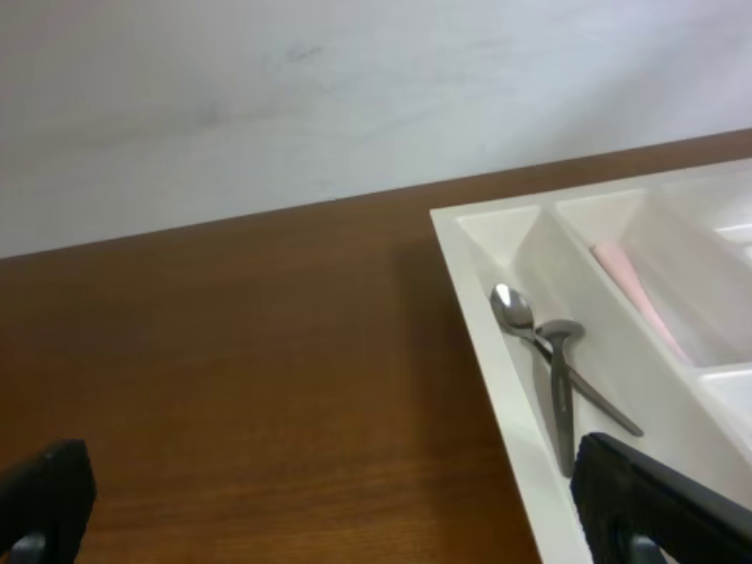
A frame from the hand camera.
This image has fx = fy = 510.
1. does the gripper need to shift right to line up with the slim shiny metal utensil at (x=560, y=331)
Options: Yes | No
Yes
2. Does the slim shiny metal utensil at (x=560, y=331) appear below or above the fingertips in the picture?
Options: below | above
above
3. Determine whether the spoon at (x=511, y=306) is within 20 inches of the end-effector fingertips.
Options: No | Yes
Yes
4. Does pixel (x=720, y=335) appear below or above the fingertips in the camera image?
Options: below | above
above
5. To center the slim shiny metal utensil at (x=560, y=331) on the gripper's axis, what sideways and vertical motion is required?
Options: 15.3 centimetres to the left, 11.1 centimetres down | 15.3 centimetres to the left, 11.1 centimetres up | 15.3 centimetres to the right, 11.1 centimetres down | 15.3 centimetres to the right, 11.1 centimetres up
15.3 centimetres to the right, 11.1 centimetres down
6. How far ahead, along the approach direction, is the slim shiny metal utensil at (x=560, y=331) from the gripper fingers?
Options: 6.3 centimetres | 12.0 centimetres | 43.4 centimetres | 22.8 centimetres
22.8 centimetres
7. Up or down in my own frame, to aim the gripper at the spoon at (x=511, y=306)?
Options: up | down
down
